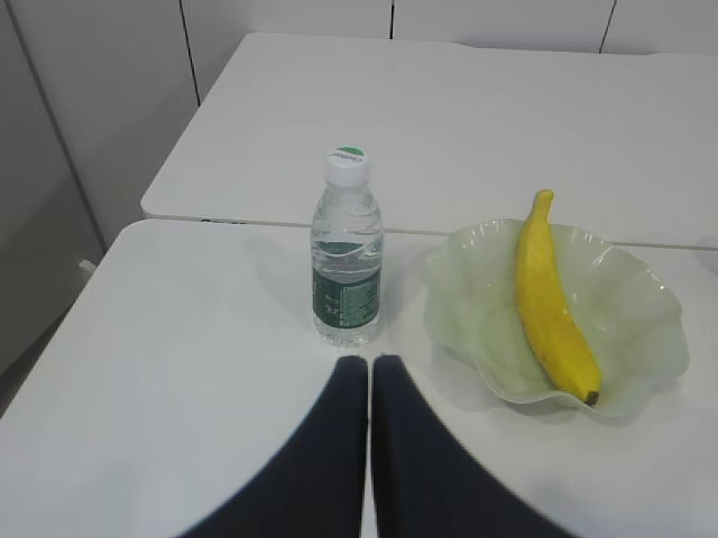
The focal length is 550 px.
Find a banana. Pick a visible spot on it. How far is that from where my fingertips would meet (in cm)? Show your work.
Where the fingertips would meet: at (370, 395), depth ~ 12.0 cm
Banana: at (550, 303), depth ~ 47.7 cm
Forward = object depth - fingertip depth = 47.7 - 12.0 = 35.7 cm
Right of the fingertips ~ 16.2 cm
Down from the fingertips ~ 1.4 cm
Straight-line distance = sqrt(forward**2 + right**2 + down**2) = sqrt(35.7**2 + 16.2**2 + 1.4**2) = 39.2 cm
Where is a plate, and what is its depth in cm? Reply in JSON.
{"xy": [655, 336], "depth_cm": 44.3}
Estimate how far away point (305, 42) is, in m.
1.04
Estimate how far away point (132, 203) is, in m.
1.38
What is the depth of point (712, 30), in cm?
101.6
